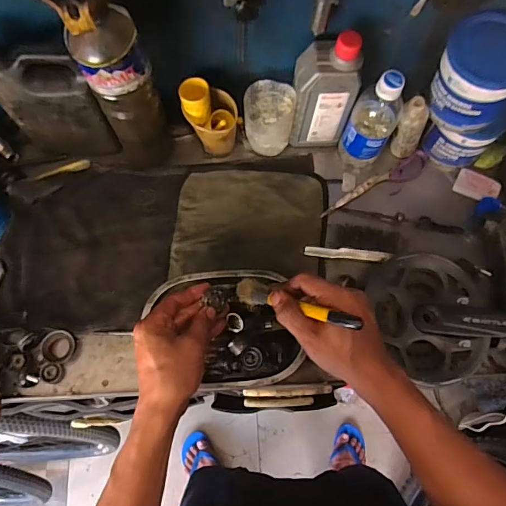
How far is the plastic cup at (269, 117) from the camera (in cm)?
62.0
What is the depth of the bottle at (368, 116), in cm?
58.9
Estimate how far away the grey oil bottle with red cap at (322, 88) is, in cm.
58.5
